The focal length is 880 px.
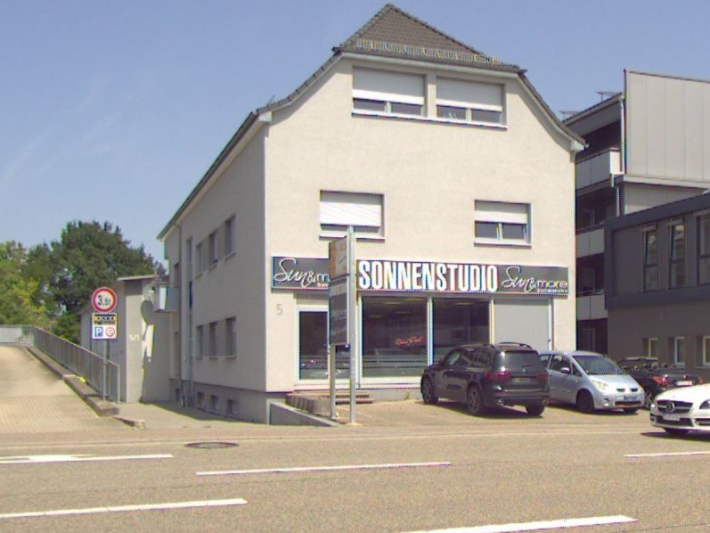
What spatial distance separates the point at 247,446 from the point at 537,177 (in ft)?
59.1

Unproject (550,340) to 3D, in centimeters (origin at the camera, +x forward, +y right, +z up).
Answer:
(2699, 609, -224)

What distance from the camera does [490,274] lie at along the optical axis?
26.4 metres

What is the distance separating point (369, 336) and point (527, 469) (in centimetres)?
2530

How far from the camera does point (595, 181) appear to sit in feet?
128

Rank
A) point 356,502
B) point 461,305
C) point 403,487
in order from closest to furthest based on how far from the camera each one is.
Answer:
1. point 356,502
2. point 403,487
3. point 461,305

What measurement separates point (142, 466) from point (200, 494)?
2.01 meters

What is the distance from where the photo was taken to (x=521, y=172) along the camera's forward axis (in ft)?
89.0

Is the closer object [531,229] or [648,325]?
[531,229]

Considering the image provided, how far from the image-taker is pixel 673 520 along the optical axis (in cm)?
709

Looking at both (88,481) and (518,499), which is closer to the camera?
(518,499)

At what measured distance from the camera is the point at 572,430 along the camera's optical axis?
1464 centimetres

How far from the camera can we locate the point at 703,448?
39.4 ft

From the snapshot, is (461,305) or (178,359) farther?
(178,359)

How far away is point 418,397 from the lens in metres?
23.1

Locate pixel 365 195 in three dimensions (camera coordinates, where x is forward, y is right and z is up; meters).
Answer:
(25.62, 0.34, 1.94)

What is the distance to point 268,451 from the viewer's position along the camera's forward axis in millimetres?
11115

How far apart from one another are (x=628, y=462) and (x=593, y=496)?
2792mm

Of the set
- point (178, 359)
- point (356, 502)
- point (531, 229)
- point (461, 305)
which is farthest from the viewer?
point (178, 359)

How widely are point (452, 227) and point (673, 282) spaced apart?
11369mm

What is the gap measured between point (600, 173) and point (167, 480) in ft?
108

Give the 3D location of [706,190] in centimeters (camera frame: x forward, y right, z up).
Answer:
(3113, 1259, 262)

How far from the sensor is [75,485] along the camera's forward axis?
8.44 meters
